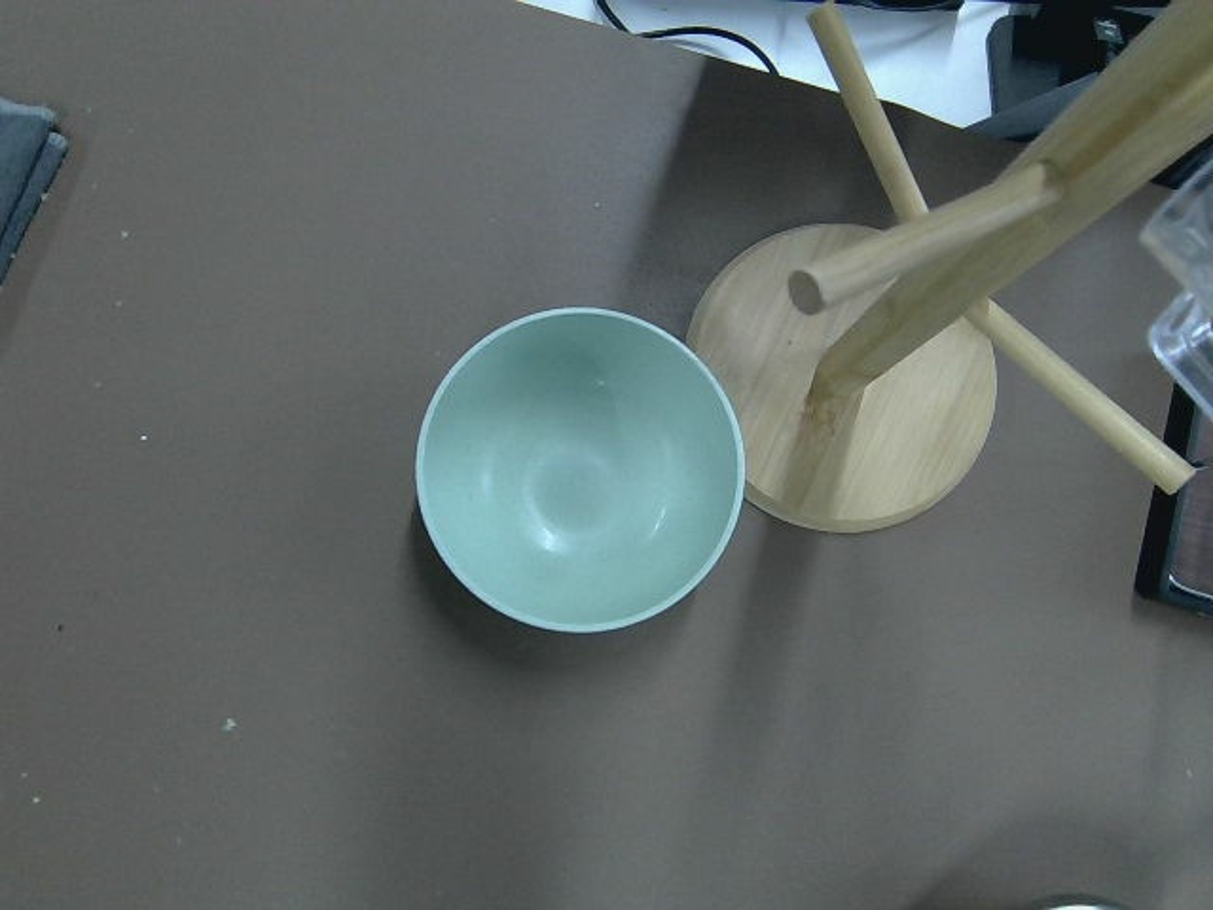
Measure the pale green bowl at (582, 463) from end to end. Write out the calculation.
Physical size ~ 13.4 cm
Endpoints: (416, 470), (743, 470)
Size in the image = 743 - 416 = 327 px
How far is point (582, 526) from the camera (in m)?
0.40
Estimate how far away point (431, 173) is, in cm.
44.0
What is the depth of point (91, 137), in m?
0.44
